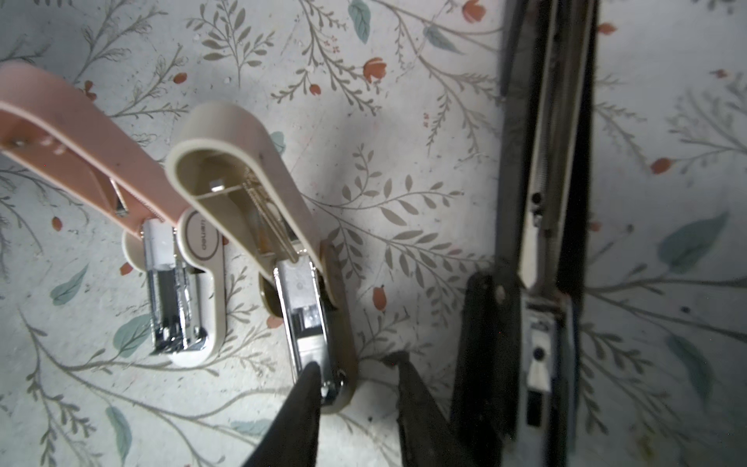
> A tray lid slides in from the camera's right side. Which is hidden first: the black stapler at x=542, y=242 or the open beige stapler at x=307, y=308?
The black stapler.
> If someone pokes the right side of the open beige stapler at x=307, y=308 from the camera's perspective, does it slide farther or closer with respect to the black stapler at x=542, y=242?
Farther.
